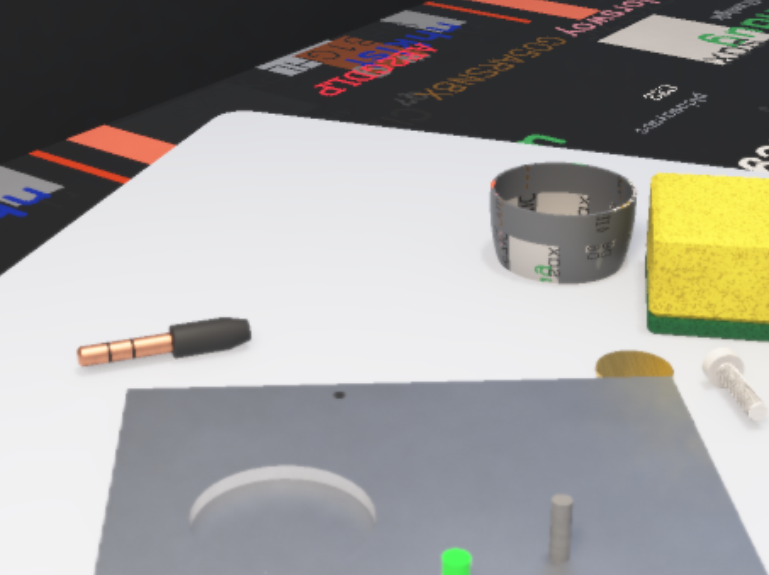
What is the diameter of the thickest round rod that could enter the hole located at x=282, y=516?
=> 1.9 inches
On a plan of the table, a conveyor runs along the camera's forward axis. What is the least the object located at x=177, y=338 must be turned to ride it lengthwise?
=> 70 degrees
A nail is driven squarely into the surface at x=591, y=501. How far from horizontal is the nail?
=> 90 degrees
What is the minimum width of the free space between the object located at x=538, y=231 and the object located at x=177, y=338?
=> 4.0 inches
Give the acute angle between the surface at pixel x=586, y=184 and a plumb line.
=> 2 degrees
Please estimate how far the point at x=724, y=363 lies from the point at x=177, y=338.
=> 6.5 inches
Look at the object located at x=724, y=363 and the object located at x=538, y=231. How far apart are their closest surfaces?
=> 2.8 inches
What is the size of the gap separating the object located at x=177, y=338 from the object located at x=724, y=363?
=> 5.5 inches
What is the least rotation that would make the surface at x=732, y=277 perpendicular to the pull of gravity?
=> 90 degrees
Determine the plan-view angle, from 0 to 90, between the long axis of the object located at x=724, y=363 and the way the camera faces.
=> 10 degrees
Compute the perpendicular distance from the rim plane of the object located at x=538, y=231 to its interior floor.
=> 0.9 inches
